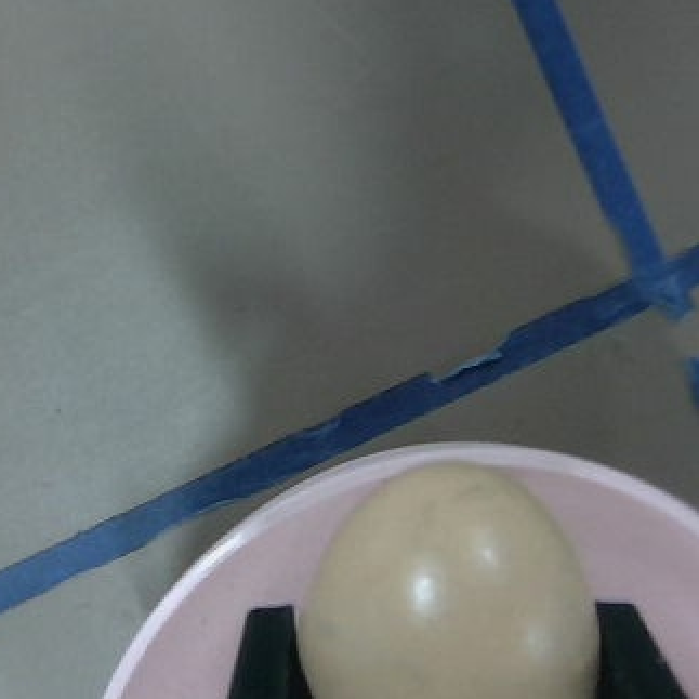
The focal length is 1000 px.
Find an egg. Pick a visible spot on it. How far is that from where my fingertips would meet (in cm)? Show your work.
Where the fingertips would meet: pixel (438, 668), depth ≈ 16.0 cm
Egg: pixel (449, 639), depth ≈ 13.6 cm
Ahead = object depth − fingertip depth = 13.6 − 16.0 = -2.4 cm
Right of the fingertips ≈ 0.0 cm
Down from the fingertips ≈ -1.3 cm
Total distance = √(ahead² + right² + down²) = √((-2.4)² + 0.0² + (-1.3)²) = 2.7 cm
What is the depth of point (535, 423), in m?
0.25
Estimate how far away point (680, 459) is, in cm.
25.8
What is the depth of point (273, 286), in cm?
24.6
